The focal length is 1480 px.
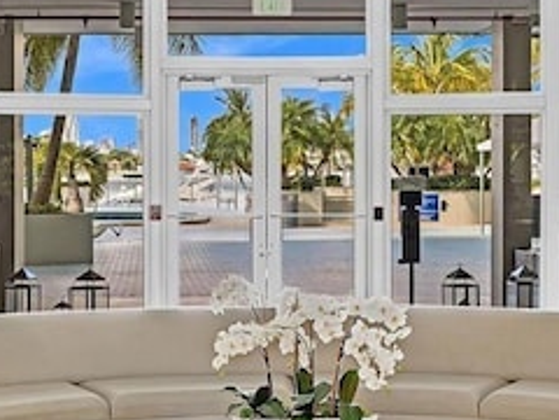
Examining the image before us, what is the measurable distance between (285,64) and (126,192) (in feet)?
5.46

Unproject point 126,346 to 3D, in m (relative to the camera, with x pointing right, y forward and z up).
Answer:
(-0.71, 6.83, -0.63)

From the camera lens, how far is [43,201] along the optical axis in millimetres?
11928

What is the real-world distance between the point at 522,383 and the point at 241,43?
19.7 feet

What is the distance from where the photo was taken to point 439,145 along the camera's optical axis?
12.0 m

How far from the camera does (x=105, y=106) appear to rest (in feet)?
39.1

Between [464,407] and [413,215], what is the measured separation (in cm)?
572

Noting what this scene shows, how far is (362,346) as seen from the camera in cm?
536

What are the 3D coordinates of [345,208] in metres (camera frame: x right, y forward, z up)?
(0.54, 12.12, 0.01)

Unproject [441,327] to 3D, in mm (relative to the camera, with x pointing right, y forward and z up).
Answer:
(764, 6978, -555)

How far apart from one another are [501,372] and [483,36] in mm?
5636

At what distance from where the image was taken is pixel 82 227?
39.4 feet

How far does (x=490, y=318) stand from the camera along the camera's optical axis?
6933mm

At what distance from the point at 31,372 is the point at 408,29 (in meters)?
6.27

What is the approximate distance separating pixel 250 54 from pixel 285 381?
18.4 ft

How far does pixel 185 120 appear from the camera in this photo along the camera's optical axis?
12080mm

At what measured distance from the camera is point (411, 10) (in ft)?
39.6

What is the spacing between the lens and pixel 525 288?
11995 millimetres
